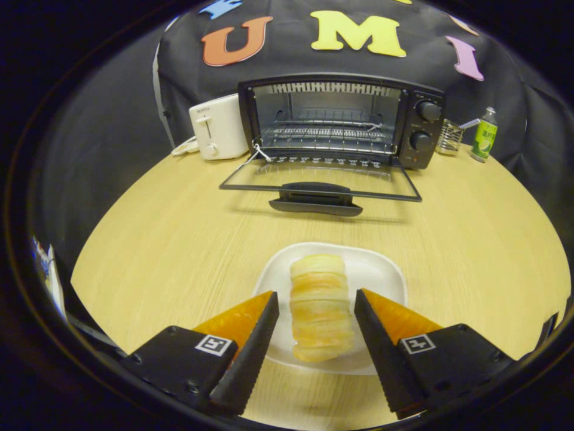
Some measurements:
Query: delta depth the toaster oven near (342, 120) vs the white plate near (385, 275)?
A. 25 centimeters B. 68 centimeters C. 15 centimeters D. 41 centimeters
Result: A
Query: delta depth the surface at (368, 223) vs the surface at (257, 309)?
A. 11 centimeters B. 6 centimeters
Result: A
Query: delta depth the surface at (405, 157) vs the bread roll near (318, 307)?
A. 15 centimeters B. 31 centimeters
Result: A
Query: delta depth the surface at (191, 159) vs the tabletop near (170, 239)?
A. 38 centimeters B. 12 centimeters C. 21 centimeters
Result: C
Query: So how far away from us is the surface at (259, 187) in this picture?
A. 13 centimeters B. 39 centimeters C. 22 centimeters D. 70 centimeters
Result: C
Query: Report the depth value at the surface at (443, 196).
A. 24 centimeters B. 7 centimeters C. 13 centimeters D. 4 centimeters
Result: A
